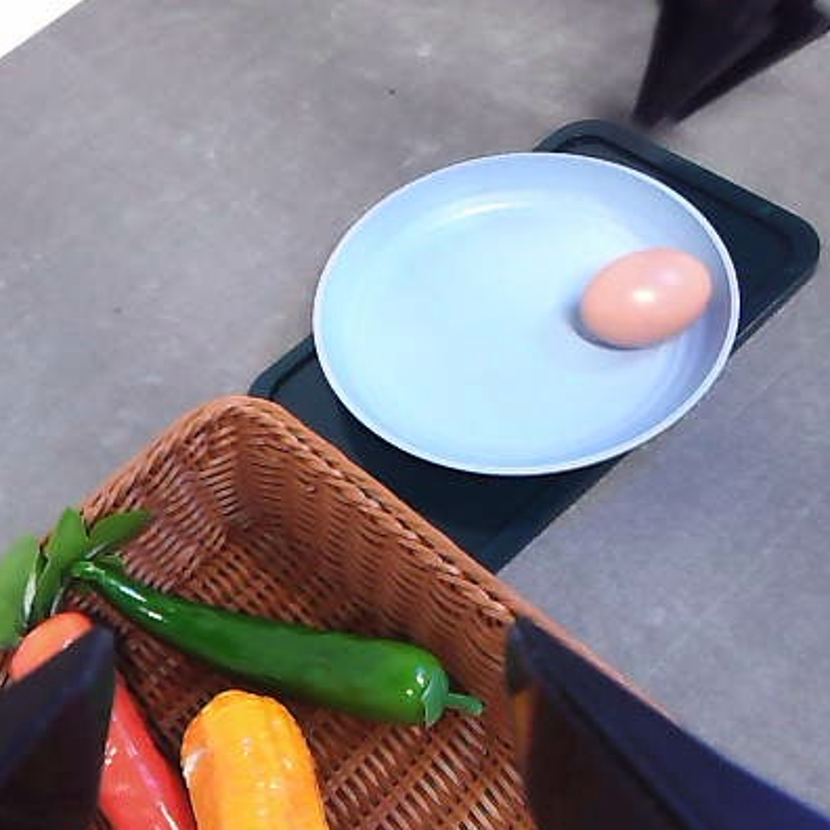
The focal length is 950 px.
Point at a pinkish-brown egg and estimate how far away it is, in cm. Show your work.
Position in the image: (648, 296)
Endpoints: (630, 253), (660, 343)
Span in pixels = √((660 − 630)² + (343 − 253)²) = 95 px
True span ≈ 4.7 cm
Distance from the camera = focal length × true span / span in pixels = 950 × 4.7 / 95 = 47.0 cm
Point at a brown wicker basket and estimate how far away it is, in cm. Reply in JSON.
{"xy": [256, 525], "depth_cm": 45.6}
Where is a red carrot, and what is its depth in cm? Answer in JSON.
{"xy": [133, 778], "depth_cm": 36.7}
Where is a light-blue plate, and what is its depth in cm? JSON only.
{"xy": [468, 334], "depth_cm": 49.6}
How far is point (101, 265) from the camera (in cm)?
59.8
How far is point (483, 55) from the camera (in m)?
0.624
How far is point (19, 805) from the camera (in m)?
0.090
